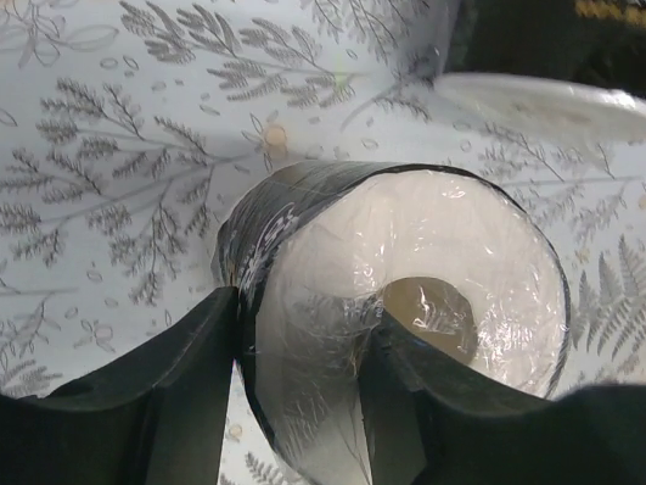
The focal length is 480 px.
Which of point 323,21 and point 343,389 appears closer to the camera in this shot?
point 343,389

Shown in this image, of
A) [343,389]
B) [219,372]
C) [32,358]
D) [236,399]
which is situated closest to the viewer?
[219,372]

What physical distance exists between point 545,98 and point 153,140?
16.2 centimetres

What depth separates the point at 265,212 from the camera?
156mm

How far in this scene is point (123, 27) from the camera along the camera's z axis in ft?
0.630

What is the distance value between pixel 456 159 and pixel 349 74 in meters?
0.080

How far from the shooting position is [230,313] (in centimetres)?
12.6

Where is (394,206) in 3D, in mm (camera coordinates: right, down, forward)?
(19, -9, 126)

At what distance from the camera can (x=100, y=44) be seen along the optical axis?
0.191 meters

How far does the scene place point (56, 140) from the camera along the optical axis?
0.195 m

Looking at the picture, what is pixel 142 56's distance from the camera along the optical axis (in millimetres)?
198

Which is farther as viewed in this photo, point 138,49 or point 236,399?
point 236,399

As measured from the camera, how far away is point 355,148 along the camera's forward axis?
0.805 ft

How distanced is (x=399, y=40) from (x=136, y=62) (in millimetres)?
126

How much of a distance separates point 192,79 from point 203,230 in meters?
0.069

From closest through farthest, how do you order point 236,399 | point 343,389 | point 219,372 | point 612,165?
point 219,372 → point 343,389 → point 236,399 → point 612,165

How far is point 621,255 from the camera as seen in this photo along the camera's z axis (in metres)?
0.342

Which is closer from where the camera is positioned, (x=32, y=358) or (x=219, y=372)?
(x=219, y=372)

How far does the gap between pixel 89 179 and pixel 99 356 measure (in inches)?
3.41

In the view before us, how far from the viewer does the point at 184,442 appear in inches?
2.84

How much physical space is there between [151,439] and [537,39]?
0.603ft

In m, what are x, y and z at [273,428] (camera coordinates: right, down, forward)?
(-0.014, 0.050, 0.128)

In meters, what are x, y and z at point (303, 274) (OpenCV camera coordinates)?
(-0.005, 0.008, 0.123)
